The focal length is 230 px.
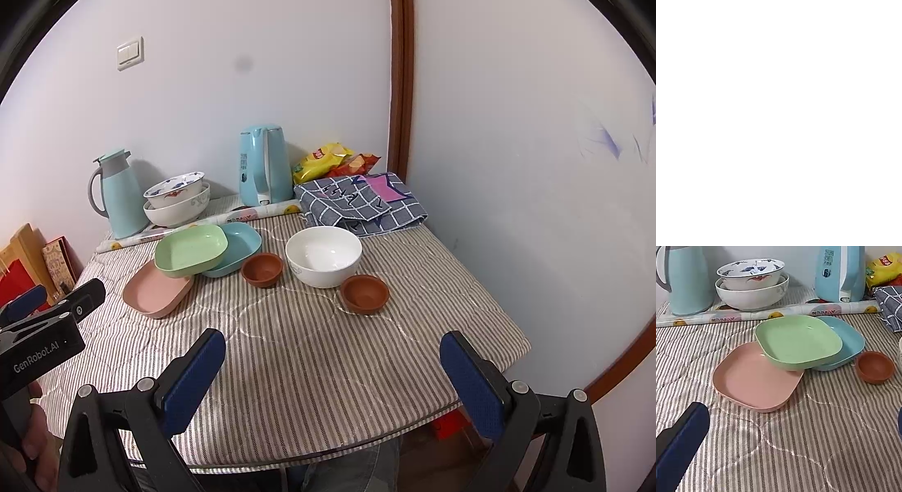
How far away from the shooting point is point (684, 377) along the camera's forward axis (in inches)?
16.39

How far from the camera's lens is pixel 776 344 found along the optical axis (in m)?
0.423

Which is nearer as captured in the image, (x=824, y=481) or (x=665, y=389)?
(x=824, y=481)

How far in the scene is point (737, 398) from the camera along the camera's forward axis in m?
0.375

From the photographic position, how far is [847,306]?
0.534 meters

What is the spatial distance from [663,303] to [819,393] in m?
0.576

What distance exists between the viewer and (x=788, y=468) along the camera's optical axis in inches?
11.29

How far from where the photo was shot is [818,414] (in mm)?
344

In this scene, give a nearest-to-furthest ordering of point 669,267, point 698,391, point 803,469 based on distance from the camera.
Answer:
point 803,469, point 698,391, point 669,267

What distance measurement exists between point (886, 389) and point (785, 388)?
0.590 ft

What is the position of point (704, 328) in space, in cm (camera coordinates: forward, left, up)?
(53.0, 18.7, 9.4)

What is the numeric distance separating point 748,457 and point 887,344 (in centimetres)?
36.9

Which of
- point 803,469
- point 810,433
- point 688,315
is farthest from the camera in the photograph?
point 688,315

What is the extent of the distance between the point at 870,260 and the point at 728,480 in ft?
2.407

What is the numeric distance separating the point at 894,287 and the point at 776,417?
1.488 feet

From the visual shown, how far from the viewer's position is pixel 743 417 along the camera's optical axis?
1.151 feet

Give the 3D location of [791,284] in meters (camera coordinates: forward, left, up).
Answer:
(0.689, -0.038, 0.272)

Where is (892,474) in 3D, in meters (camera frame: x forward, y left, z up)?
(0.261, -0.150, -0.152)

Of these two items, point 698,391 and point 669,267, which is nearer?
point 698,391

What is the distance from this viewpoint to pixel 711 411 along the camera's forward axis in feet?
1.175

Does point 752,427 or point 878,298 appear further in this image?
point 878,298

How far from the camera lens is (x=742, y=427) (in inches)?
13.24

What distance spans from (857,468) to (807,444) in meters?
0.078
